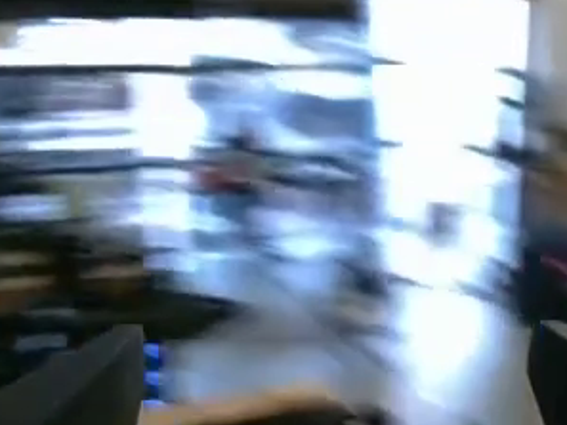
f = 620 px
**Question:** what is distance between the point at 184,145 and the point at 306,319
(A) 4.2ft
(B) 2.7ft
**Answer:** (A)

**Question:** Would the point at 380,366 be more than 20ft from the camera in this shot?
(A) No
(B) Yes
**Answer:** (A)

**Question:** does the point at 554,18 exceed 30ft in distance from the camera
(A) No
(B) Yes
**Answer:** (A)

